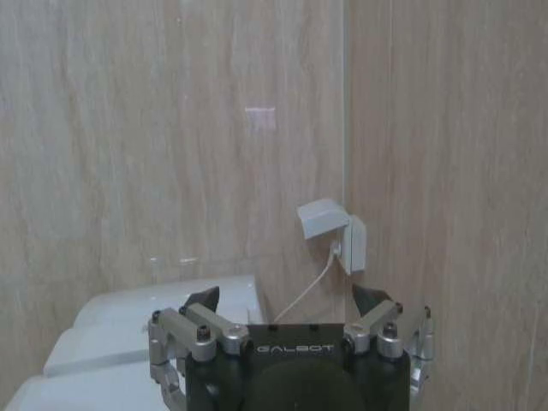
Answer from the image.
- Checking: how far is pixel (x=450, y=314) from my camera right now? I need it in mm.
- From where the picture was taken, pixel (x=450, y=314) is about 405mm away.
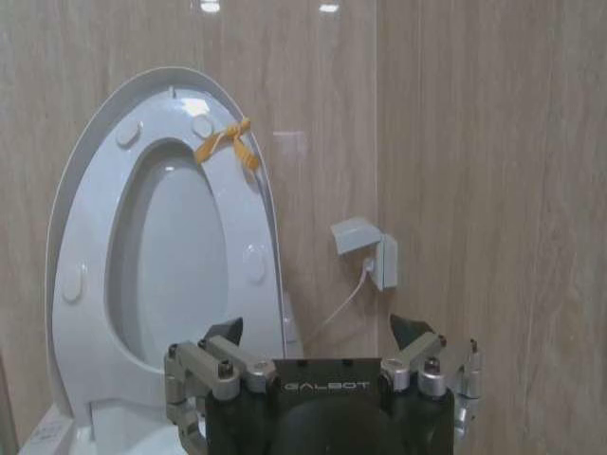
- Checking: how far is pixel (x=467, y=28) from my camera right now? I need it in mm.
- From where the picture was taken, pixel (x=467, y=28) is about 489mm away.
